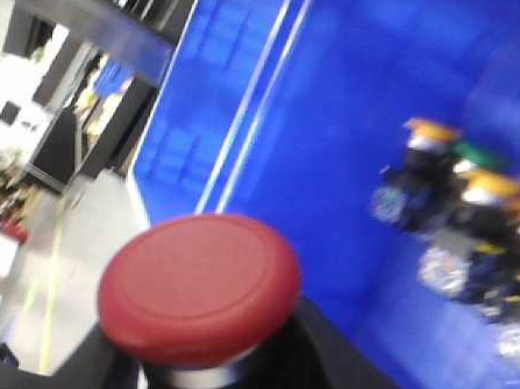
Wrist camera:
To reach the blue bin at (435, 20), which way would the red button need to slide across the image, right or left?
right

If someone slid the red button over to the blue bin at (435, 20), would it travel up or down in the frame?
up

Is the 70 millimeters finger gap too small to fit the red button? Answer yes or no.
no

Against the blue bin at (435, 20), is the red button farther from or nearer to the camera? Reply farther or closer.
closer

